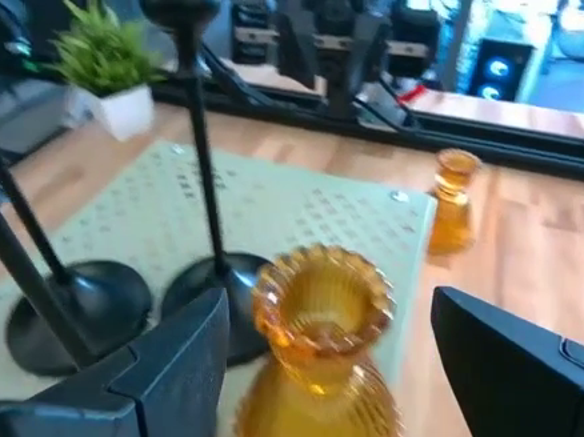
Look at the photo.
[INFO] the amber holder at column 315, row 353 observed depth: 11.2 centimeters
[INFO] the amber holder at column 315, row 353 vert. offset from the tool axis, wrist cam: down by 1.2 centimeters
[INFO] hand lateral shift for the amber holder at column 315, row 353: left by 0.6 centimeters
